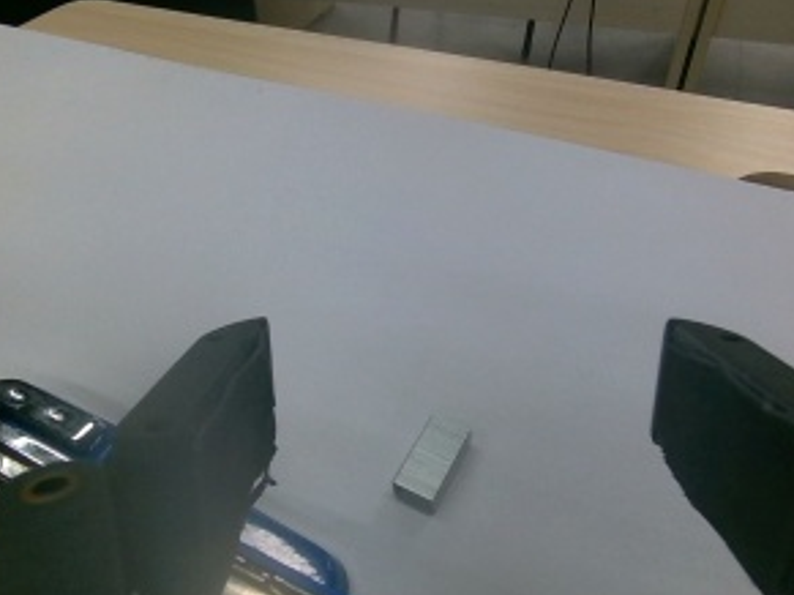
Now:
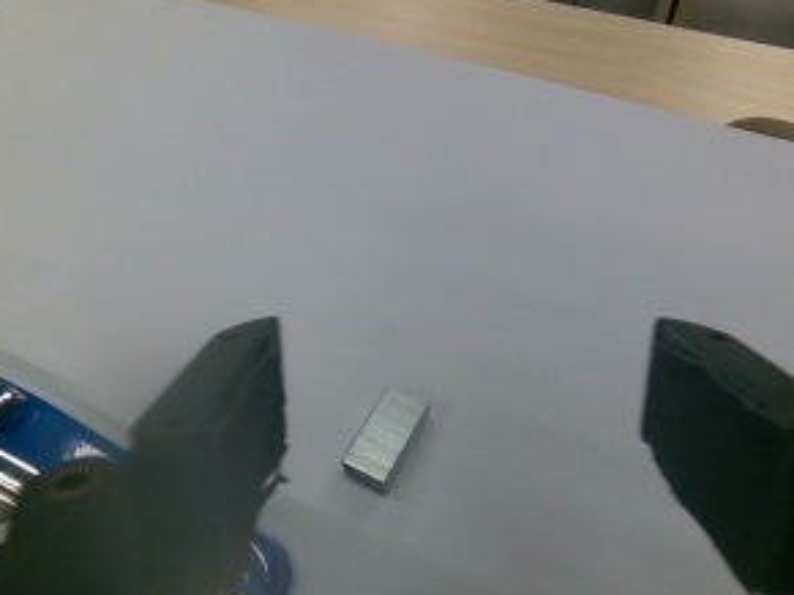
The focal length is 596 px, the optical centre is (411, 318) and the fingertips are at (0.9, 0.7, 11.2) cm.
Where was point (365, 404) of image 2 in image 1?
[413, 430]
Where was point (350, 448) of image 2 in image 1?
[400, 471]
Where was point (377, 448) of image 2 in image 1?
[425, 470]
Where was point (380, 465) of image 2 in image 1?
[428, 485]
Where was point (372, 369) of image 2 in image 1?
[417, 400]
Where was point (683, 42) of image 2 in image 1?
[693, 106]
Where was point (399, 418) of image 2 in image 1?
[444, 443]
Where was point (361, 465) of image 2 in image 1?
[410, 485]
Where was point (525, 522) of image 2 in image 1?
[563, 539]
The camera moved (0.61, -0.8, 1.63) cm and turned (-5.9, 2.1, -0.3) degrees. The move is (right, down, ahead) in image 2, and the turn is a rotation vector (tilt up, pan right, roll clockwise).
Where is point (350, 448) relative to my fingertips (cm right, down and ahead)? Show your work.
Same point in image 1: (400, 471)
Lens distortion: small
Corrected for the turn = (400, 471) rotated by (5.9, -2.1, 0.3) degrees = (378, 407)
Disparity in y = 407 - 448 = -41 px
Pixels from centre = 407 - 318 = 89 px
Depth = (focal length * move down - pixels from centre * move ahead) / disparity = (596 * (-0.8) - 89 * 1.63) / (-41) = (-476.8 - 145.07) / (-41) = -621.87 / (-41) = 15.2 cm
Right of the camera = (x - centre x) * depth / focal length = (350 - 411) * 15.2 / 596 = -1.6 cm
Down from the camera = (y - centre y) * depth / focal length = (448 - 318) * 15.2 / 596 = 3.3 cm
Offset = (right, down, depth) - fingertips = (-1.6, 3.3, 15.2) - (0.9, 0.7, 11.2) = (-2.5, 2.6, 4.0) cm
If I closed now, would that point be between the fingertips? no
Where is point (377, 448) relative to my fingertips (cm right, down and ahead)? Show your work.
Same point in image 1: (425, 470)
Lens distortion: small
Corrected for the turn = (425, 470) rotated by (5.9, -2.1, 0.3) degrees = (402, 406)
Disparity in y = 406 - 448 = -42 px
Pixels from centre = 406 - 318 = 88 px
Depth = (focal length * move down - pixels from centre * move ahead) / disparity = (596 * (-0.8) - 88 * 1.63) / (-42) = (-476.8 - 143.44) / (-42) = -620.24 / (-42) = 14.8 cm
Right of the camera = (x - centre x) * depth / focal length = (377 - 411) * 14.8 / 596 = -0.8 cm
Down from the camera = (y - centre y) * depth / focal length = (448 - 318) * 14.8 / 596 = 3.2 cm
Offset = (right, down, depth) - fingertips = (-0.8, 3.2, 14.8) - (0.9, 0.7, 11.2) = (-1.7, 2.5, 3.6) cm
If I closed now, would that point be between the fingertips? no
